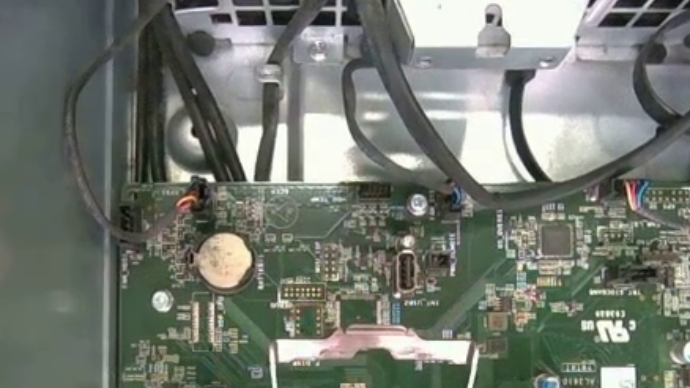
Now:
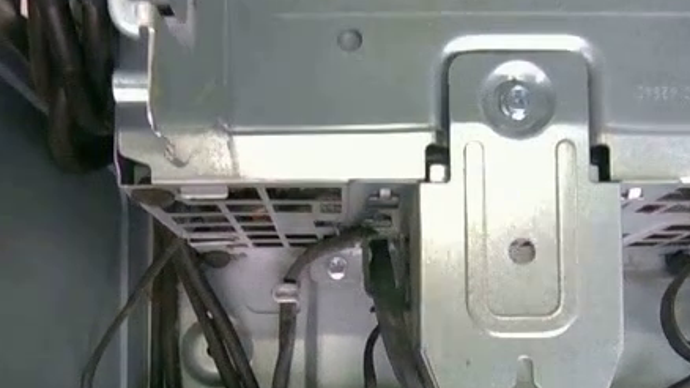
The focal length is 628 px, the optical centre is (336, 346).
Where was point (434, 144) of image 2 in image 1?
out of view
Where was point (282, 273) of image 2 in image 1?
[266, 57]
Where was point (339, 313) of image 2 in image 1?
[321, 95]
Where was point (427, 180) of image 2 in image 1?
out of view
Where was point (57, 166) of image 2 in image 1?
out of view
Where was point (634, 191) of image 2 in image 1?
out of view
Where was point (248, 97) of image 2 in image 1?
out of view
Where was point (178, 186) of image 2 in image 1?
out of view
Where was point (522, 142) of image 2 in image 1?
out of view
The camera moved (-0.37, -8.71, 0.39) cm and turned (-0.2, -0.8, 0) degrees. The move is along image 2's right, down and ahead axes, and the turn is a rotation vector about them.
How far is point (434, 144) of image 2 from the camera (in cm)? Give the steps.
Match in image 1: out of view, so can't triangulate
Estimated depth ≈ 15.1 cm
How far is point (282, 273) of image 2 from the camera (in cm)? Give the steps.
Match in image 1: (266, 57)
Lens distortion: small
With the camera's turn undone = (266, 57) rotated by (0.2, 0.8, 0) degrees = (275, 55)
Disparity in y = 55 - 273 = -218 px
Pixels from centre = 55 - 346 = -291 px
Depth = (focal length × move down - pixels from centre × move ahead) / disparity = (628 × (-8.71) - (-291) × 0.39) / (-218) = (-5469.88 - (-113.49)) / (-218) = -5356.39 / (-218) = 24.6 cm
